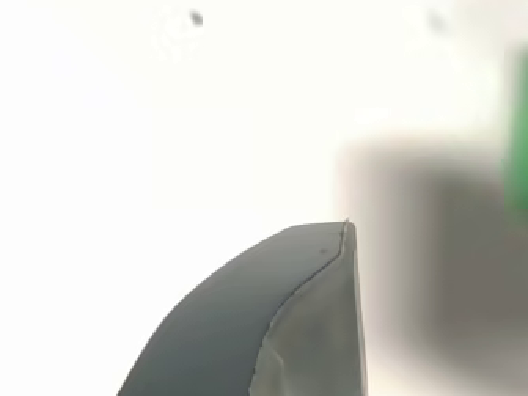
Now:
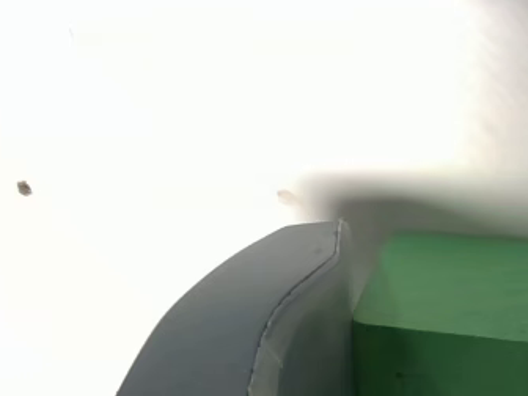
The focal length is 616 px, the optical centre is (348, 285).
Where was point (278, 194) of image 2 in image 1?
[432, 21]
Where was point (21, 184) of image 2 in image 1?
[196, 14]
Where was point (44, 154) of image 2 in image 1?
out of view
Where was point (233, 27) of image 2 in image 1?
out of view
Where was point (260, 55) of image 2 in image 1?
out of view
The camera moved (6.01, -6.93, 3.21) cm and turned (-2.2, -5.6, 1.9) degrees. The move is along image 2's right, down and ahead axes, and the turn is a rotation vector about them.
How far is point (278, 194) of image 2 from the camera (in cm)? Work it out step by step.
In image 1: (432, 21)
Lens distortion: small
Corrected for the turn = (432, 21) rotated by (2.2, 5.6, -1.9) degrees = (487, -16)
Parallax in y = -16 - 194 = -210 px
Pixels from centre = -16 - 285 = -301 px
Depth = (focal length * move down - pixels from centre * move ahead) / parallax = (616 * (-6.93) - (-301) * 3.21) / (-210) = (-4268.88 - (-966.21)) / (-210) = -3302.67 / (-210) = 15.7 cm
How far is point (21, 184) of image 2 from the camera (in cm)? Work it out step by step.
In image 1: (196, 14)
Lens distortion: small
Corrected for the turn = (196, 14) rotated by (2.2, 5.6, -1.9) degrees = (247, -5)
Parallax in x = 247 - 21 = 226 px
Pixels from centre = 247 - 348 = -101 px
Depth = (focal length * move right - pixels from centre * move ahead) / parallax = (616 * 6.01 - (-101) * 3.21) / 226 = (3702.16 - (-324.21)) / 226 = 4026.37 / 226 = 17.8 cm
